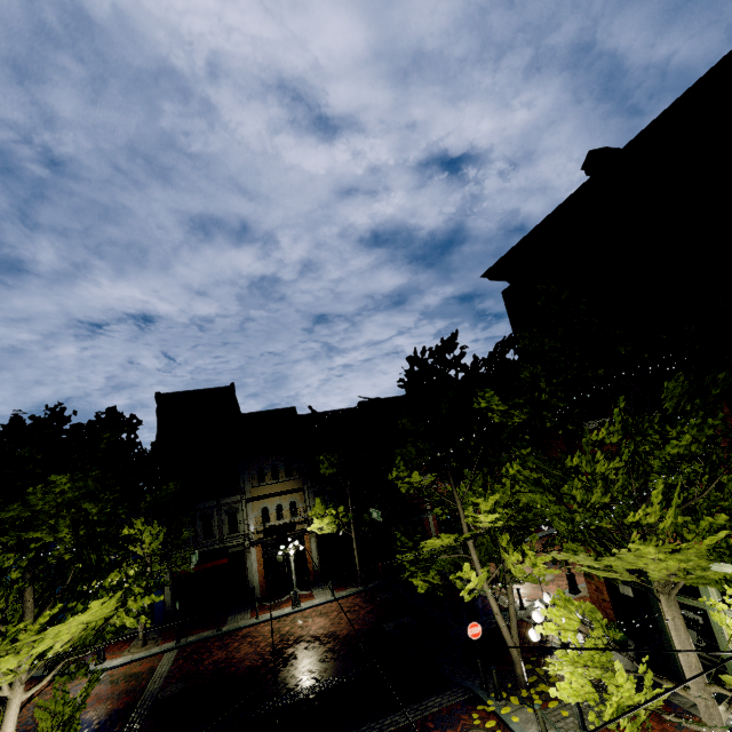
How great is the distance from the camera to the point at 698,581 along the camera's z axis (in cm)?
571

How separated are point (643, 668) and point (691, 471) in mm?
3306

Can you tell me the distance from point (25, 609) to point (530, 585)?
1988 cm

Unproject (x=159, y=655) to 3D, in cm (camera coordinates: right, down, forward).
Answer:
(-1034, 1452, 1833)

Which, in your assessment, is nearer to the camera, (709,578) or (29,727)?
(709,578)

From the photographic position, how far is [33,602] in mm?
7730

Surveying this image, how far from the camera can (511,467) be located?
7707mm

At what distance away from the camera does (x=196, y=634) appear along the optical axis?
1991 cm

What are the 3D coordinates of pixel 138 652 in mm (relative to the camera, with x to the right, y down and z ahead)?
(-11670, 14727, 18812)

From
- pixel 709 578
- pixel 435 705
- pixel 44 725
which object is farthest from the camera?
pixel 435 705

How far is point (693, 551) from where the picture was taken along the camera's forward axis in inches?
192

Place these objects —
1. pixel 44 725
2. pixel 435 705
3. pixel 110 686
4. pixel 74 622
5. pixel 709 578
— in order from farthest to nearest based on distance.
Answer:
1. pixel 110 686
2. pixel 435 705
3. pixel 44 725
4. pixel 74 622
5. pixel 709 578

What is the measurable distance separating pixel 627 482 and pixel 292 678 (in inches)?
586

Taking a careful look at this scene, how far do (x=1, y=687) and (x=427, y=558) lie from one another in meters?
10.4

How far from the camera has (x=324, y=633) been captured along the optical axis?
17.5 m

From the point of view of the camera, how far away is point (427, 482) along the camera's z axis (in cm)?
1130

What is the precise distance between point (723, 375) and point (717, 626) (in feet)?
22.8

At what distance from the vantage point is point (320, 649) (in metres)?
16.1

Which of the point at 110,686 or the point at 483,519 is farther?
the point at 110,686

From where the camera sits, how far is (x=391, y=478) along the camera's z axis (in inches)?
448

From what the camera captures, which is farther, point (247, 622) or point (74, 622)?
point (247, 622)

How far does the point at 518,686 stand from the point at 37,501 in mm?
13779

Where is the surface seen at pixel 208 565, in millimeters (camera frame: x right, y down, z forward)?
(-9708, 12321, 22594)
